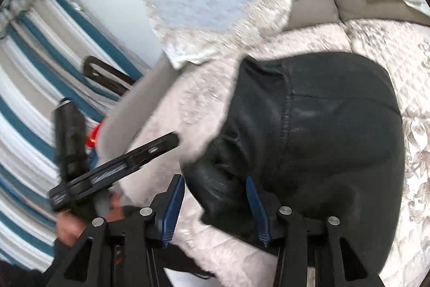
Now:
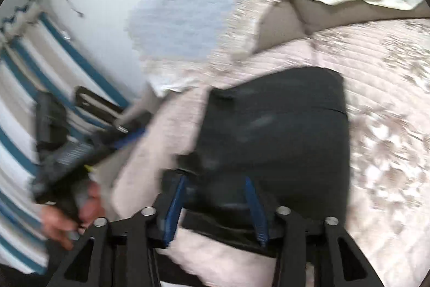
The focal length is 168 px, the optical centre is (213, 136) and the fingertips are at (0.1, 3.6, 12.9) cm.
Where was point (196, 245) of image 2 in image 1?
[210, 239]
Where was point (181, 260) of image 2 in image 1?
[190, 253]
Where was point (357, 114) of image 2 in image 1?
[403, 116]
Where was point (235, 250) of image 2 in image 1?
[247, 247]
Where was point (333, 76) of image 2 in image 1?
[381, 69]
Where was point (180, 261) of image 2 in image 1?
[189, 254]
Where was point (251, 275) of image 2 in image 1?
[259, 273]
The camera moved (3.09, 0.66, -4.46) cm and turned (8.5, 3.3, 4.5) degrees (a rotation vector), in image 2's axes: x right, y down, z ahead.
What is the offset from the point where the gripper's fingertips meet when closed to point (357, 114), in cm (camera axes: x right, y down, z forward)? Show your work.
Same point in image 1: (403, 116)
Lens distortion: too large to triangulate
Depth: about 17.8 cm
Right of the camera: about 21.0 cm
Down from the camera: about -3.2 cm
From the fingertips = (right, down, depth) - fingertips = (21.0, -3.2, 17.8) - (0.1, 3.6, 12.9) = (20.9, -6.8, 4.9) cm
Between the fingers? no
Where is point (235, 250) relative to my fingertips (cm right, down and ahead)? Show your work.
Same point in image 1: (247, 247)
Lens distortion: too large to triangulate
Depth: about 16.7 cm
Right of the camera: about 2.6 cm
Down from the camera: about 13.7 cm
From the fingertips = (right, down, depth) - fingertips = (2.6, 13.7, 16.7) - (0.1, 3.6, 12.9) = (2.5, 10.1, 3.8) cm
Between the fingers? no
